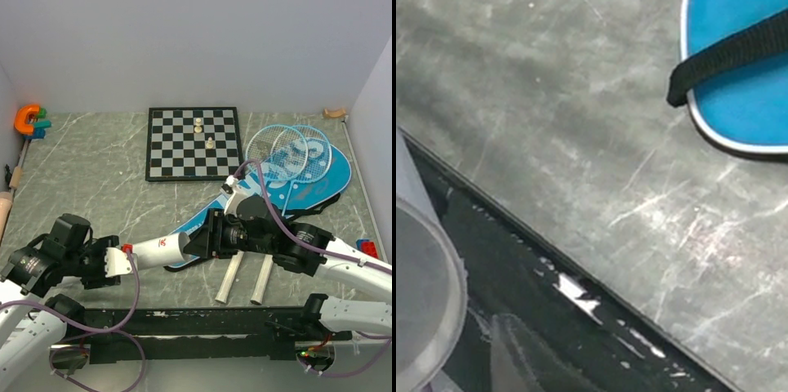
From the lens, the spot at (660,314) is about 358mm away.
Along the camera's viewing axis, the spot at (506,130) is 415mm out.
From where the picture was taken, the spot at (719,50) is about 310mm away.
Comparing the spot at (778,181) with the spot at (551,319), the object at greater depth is the spot at (551,319).
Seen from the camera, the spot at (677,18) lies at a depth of 350mm.
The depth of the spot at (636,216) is 366mm.
